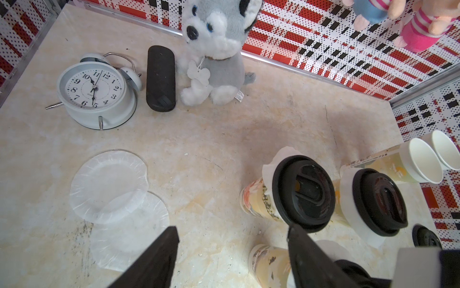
<question>Is it false that the white alarm clock sits left of the photo's centre?</question>
<answer>no</answer>
<question>Sliding the white alarm clock straight sideways in the image until it meets the husky plush, which direction would it travel: right or left?</question>
<answer>right</answer>
